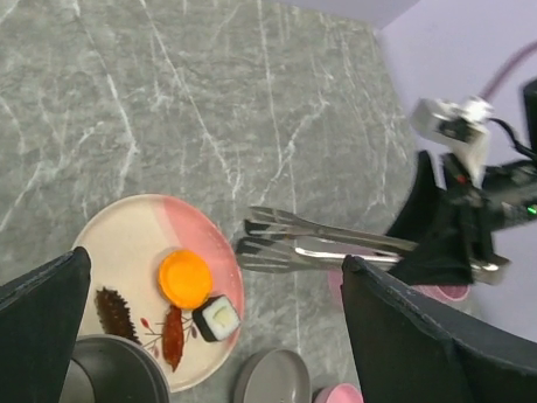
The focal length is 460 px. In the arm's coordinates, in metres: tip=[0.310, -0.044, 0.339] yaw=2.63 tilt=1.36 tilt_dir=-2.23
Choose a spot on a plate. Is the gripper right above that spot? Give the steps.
Plate: at (131, 235)
Spot straight below the gripper: (14, 357)
Error right in the image ≈ 0.090 m
Error up in the image ≈ 0.131 m
Image right, in the arm's axes = (cos(yaw), sin(yaw)) = (cos(2.63), sin(2.63)) = (-0.872, 0.490)
Image up, in the arm's axes = (-sin(yaw), cos(yaw)) = (-0.490, -0.872)
Move = error right × image right + error up × image up = 0.090 × (-0.872, 0.490) + 0.131 × (-0.490, -0.872) = (-0.143, -0.070) m
Goal = tip + move = (0.310, -0.044) + (-0.143, -0.070) = (0.167, -0.114) m
Length of the move = √((-0.143)² + (-0.070)²) = 0.159 m
Lined up (within 0.02 m)? 0.159 ≥ 0.02, so no
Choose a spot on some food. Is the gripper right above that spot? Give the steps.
Food: at (216, 319)
Spot straight below the gripper: (14, 357)
Error right in the image ≈ 0.189 m
Error up in the image ≈ 0.052 m
Image right, in the arm's axes = (cos(yaw), sin(yaw)) = (cos(2.63), sin(2.63)) = (-0.872, 0.490)
Image up, in the arm's axes = (-sin(yaw), cos(yaw)) = (-0.490, -0.872)
Move = error right × image right + error up × image up = 0.189 × (-0.872, 0.490) + 0.052 × (-0.490, -0.872) = (-0.190, 0.047) m
Goal = tip + move = (0.310, -0.044) + (-0.190, 0.047) = (0.120, 0.003) m
Length of the move = √((-0.190)² + 0.047²) = 0.196 m
Lined up (within 0.02 m)? 0.196 ≥ 0.02, so no
